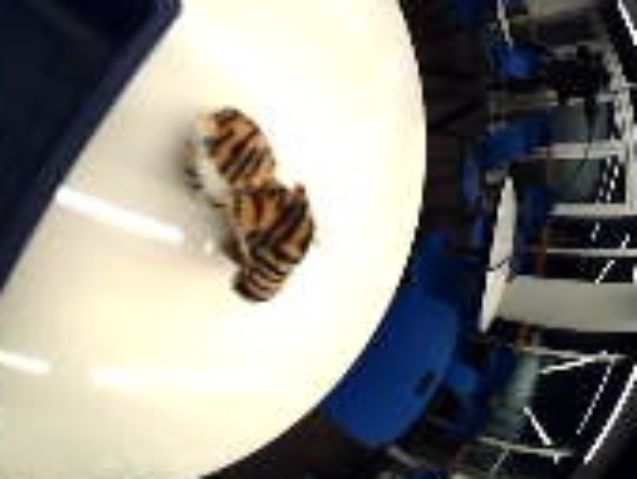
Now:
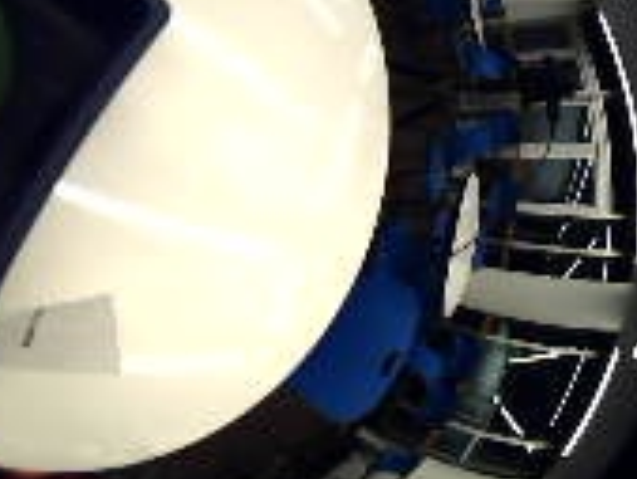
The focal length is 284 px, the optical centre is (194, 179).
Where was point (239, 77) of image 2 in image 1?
[257, 76]
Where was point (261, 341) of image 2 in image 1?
[288, 364]
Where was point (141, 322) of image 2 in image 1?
[152, 342]
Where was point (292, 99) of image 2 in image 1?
[316, 100]
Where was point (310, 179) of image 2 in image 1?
[341, 186]
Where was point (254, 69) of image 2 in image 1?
[273, 67]
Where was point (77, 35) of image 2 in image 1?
[80, 35]
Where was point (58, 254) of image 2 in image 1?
[60, 266]
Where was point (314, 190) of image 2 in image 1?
[345, 198]
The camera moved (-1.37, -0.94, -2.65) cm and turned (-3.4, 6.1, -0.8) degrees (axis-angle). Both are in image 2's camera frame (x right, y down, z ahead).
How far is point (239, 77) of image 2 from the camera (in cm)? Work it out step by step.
Match in image 1: (257, 76)
Lens distortion: small
Corrected for the turn = (257, 76) rotated by (3.4, -6.1, 0.8) degrees = (229, 59)
Disparity in y = 59 − 77 = -18 px
Pixels from centre = 59 − 179 = -120 px
Depth = (focal length × move down − pixels from centre × move ahead) / disparity = (284 × (-0.94) − (-120) × (-2.65)) / (-18) = (-266.96 − 318) / (-18) = -584.96 / (-18) = 32.5 cm
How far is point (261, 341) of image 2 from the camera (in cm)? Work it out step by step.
Match in image 1: (288, 364)
Lens distortion: too large to triangulate
Depth ≈ 40.0 cm
